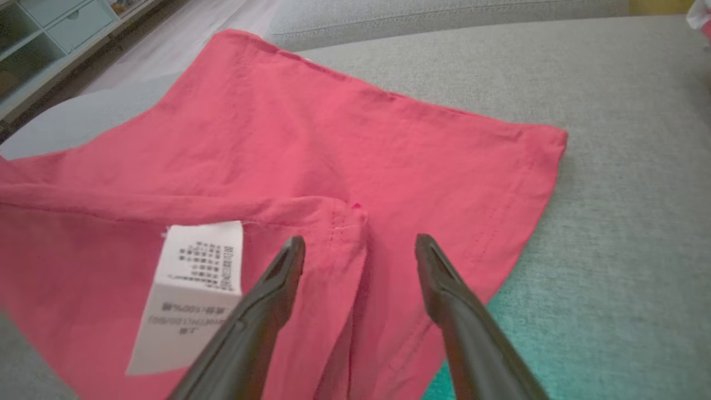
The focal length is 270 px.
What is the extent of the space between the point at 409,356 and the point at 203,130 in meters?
0.19

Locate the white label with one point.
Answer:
(195,289)

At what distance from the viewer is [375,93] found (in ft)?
0.58

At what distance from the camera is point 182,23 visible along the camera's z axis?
183.2cm

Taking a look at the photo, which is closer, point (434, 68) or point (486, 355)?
point (486, 355)

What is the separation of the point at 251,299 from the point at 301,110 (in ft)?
0.45

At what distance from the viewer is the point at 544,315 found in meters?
0.10

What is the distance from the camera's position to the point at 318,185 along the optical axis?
0.466ft

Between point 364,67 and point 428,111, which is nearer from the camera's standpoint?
point 428,111

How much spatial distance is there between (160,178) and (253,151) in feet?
0.21

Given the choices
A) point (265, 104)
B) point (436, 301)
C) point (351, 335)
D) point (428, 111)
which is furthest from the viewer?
point (265, 104)

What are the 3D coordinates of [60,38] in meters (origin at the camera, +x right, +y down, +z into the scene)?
(-1.630, -1.014, 1.390)

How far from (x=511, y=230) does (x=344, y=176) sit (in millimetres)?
85

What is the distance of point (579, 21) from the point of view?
0.743 ft

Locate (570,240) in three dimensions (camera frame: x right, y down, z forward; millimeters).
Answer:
(89, 8, 111)

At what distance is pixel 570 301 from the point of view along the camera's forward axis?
10.0 cm

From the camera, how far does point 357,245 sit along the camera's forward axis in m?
0.12

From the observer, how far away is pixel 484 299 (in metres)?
0.10
